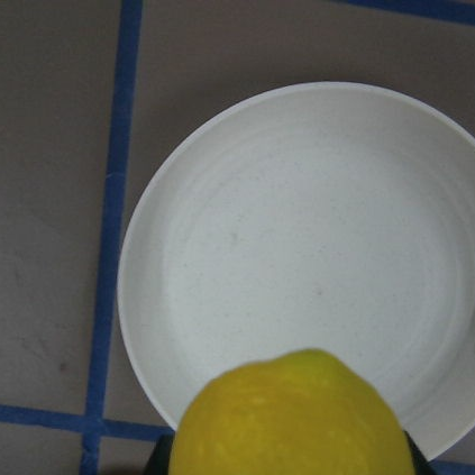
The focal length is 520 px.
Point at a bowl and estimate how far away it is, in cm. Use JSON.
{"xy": [331, 218], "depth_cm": 26.5}
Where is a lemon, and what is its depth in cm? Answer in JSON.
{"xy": [289, 449], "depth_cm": 11.6}
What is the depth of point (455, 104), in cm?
25.9
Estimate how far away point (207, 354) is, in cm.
27.5
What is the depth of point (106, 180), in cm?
26.3
